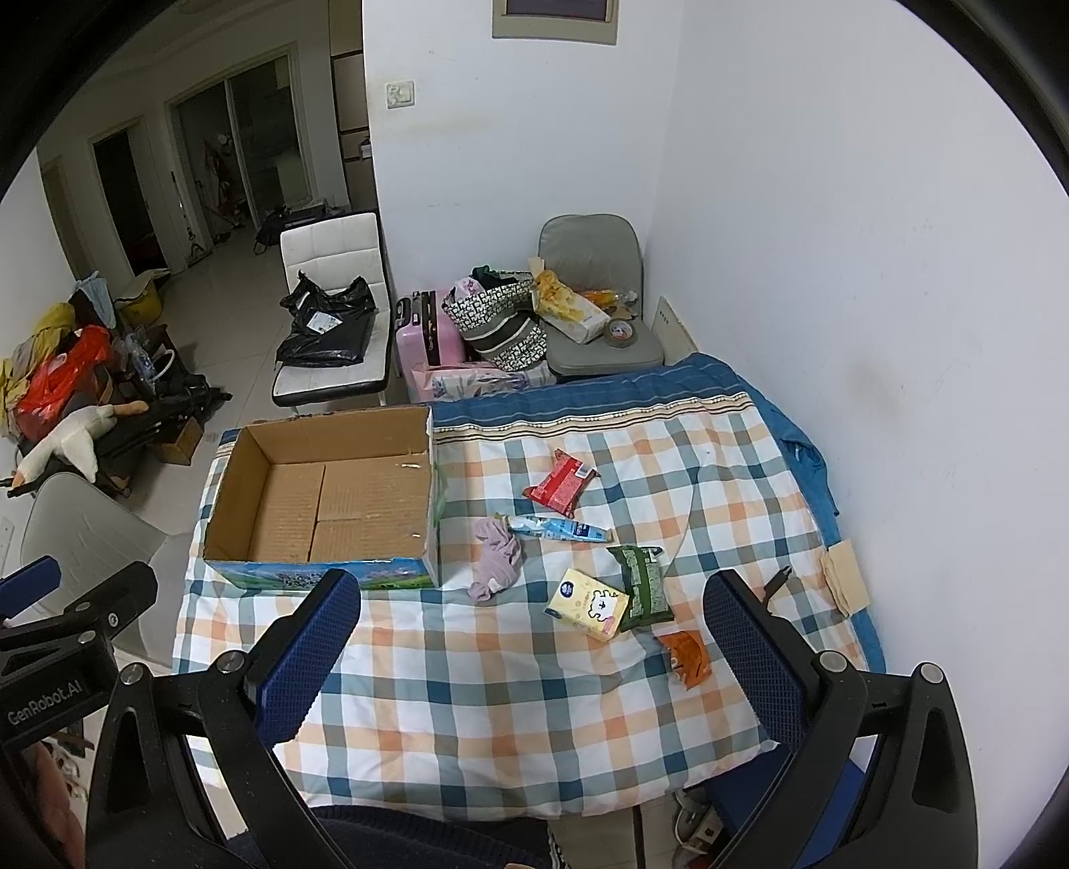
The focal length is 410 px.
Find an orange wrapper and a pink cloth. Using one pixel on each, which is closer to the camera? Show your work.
Orange wrapper: at (685, 657), depth ≈ 46.3 cm
Pink cloth: at (496, 559), depth ≈ 52.9 cm
Comparison: 46.3 < 52.9
Closer to the camera: orange wrapper
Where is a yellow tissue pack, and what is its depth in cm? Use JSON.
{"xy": [592, 603], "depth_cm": 48.9}
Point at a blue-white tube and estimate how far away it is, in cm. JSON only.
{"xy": [562, 530], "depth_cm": 57.7}
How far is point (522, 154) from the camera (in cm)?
108.6
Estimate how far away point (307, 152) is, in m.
2.67
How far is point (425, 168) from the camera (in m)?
1.09
